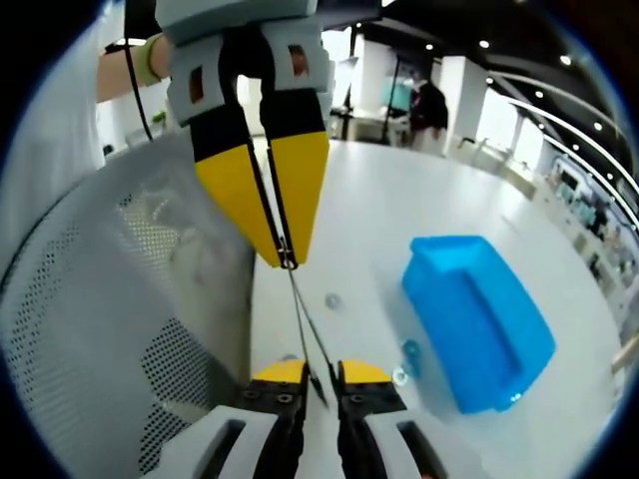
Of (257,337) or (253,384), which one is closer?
(253,384)

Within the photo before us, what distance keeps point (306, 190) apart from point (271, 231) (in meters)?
0.02

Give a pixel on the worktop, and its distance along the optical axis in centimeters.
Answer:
(365, 196), 36.1 centimeters

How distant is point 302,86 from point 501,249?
41.6 centimetres

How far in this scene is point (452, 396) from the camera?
125 millimetres

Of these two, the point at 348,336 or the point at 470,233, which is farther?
the point at 470,233

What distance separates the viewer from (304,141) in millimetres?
64

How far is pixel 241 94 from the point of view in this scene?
2.96 metres

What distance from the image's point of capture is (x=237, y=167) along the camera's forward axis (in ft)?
0.20

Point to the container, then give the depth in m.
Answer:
[489, 309], 0.186 m

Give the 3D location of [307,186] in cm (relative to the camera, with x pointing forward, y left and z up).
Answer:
(6.8, 0.5, 2.3)

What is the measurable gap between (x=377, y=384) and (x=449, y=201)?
1.485 feet

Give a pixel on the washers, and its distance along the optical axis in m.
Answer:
(333,299), 0.197 m

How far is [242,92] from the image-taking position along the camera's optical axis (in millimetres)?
2931

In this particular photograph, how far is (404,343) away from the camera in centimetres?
16.6

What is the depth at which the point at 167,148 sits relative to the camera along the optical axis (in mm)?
139

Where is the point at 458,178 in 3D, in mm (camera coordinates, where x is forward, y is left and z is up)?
(559, -450, 252)

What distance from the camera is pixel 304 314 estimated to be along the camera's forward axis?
18.3cm

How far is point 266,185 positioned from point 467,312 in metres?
0.37

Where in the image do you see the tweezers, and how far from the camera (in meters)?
(309, 319), 0.174 meters

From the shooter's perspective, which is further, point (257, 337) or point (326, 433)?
point (257, 337)
